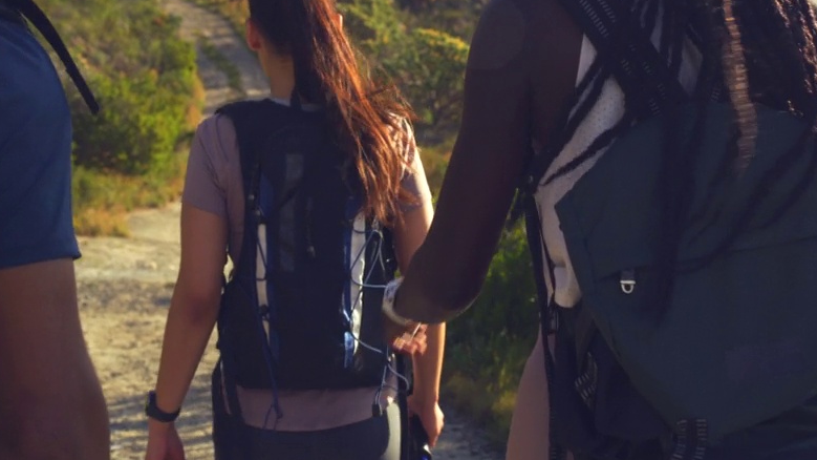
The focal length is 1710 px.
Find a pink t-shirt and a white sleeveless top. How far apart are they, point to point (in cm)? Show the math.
Pink t-shirt: pixel (229, 205), depth ~ 250.9 cm
White sleeveless top: pixel (595, 122), depth ~ 181.9 cm
Offset in the image plane ~ 46.0 cm
Depth offset = 250.9 - 181.9 = 69.0 cm
Total distance = sqrt(offset in the image plane**2 + depth offset**2) = sqrt(46.0**2 + 69.0**2) = 82.9 cm
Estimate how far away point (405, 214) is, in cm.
257.3
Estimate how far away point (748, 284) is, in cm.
174.3
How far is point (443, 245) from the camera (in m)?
1.969
